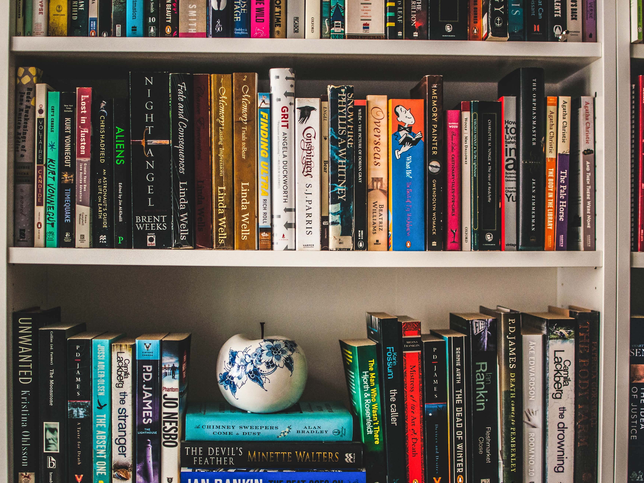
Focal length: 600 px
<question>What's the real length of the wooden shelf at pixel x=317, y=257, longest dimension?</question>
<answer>75.1 cm.</answer>
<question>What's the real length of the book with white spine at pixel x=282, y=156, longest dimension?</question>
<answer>23.5 cm.</answer>
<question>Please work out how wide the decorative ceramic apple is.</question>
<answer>11.8 cm wide.</answer>
